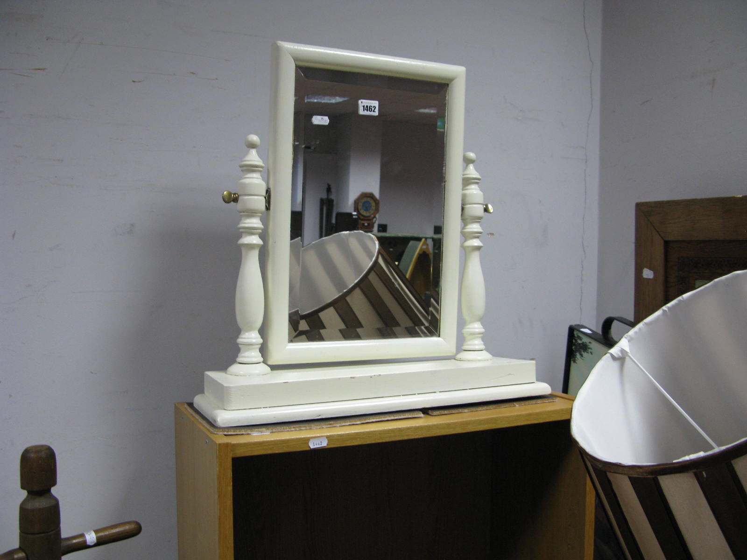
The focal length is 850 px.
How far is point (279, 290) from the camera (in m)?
1.433
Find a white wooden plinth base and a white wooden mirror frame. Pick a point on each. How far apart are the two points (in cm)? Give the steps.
White wooden plinth base: at (362, 390), depth ~ 137.4 cm
White wooden mirror frame: at (358, 380), depth ~ 137.2 cm
Offset in the image plane ~ 1.8 cm
Depth offset = 137.4 - 137.2 = 0.2 cm
Distance = sqrt(offset in the image plane**2 + depth offset**2) = sqrt(1.8**2 + 0.2**2) = 1.8 cm
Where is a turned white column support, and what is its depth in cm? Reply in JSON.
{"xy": [250, 264], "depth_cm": 139.5}
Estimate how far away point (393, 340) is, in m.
1.524
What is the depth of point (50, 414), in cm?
153.7
